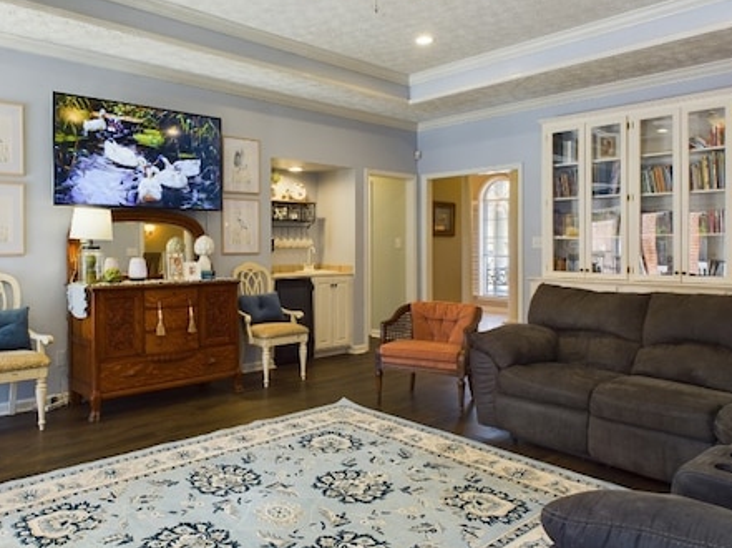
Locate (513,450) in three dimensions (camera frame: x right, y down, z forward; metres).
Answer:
(0.89, 1.08, 3.71)

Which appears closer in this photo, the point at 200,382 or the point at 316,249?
the point at 200,382

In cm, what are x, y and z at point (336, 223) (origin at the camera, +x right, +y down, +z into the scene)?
(-38, -62, 695)

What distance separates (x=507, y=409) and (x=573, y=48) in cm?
306

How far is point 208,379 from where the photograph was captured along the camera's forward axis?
4727 mm

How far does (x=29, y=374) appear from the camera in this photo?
12.2 ft

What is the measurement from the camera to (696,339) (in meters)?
3.78

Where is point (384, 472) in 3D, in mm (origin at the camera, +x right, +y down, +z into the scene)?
(88, 1077, 3226)

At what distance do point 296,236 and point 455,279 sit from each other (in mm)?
3727

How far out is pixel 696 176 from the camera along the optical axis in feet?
16.5

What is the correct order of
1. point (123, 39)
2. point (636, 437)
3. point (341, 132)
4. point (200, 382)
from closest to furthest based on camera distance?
point (636, 437)
point (123, 39)
point (200, 382)
point (341, 132)

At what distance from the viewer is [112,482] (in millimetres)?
2961

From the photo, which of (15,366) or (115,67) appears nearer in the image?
(15,366)

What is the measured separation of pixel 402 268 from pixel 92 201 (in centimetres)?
445

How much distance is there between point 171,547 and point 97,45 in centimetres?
353

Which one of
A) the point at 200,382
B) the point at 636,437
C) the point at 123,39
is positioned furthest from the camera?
the point at 200,382

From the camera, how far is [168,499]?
2.80 meters

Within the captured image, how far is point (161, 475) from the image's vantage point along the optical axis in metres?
3.07

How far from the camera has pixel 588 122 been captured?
5.53 meters

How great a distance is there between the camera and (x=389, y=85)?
5894mm

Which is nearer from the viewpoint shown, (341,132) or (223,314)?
(223,314)

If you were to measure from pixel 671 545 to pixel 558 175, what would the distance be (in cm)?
491

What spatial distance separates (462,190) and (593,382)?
6.71 meters
